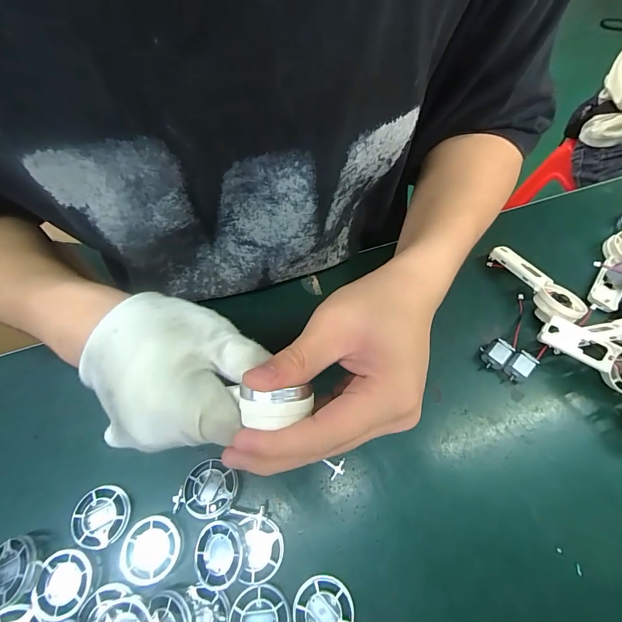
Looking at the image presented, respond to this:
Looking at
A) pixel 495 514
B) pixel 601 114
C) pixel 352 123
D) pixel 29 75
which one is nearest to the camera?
pixel 29 75

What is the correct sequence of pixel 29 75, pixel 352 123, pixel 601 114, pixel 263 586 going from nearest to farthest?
pixel 29 75 < pixel 352 123 < pixel 263 586 < pixel 601 114

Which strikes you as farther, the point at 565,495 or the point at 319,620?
the point at 565,495

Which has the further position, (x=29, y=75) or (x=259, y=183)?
(x=259, y=183)

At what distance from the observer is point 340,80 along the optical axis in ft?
0.604

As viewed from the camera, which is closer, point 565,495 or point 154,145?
point 154,145

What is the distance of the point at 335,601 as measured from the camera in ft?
0.747

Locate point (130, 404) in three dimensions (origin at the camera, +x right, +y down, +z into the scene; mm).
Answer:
(-89, 46, 172)

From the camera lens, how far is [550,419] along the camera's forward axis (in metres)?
0.289

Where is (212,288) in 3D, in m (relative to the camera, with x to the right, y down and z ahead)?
(-0.088, -0.020, 0.312)

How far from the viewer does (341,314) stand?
18.5 centimetres

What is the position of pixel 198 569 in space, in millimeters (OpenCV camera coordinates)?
(-76, 175, 235)

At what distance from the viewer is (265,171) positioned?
0.743 feet

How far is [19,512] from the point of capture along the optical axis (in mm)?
258

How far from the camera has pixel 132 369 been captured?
176 millimetres

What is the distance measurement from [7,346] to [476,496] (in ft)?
2.808

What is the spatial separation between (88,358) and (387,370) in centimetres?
16.0

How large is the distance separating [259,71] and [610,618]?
388 mm

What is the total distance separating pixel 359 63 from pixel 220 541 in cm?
30.5

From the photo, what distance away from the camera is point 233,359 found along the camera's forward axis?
0.191m

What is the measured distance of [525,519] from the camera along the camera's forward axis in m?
0.256

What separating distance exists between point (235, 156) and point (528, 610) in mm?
347

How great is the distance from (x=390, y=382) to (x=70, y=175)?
0.662ft
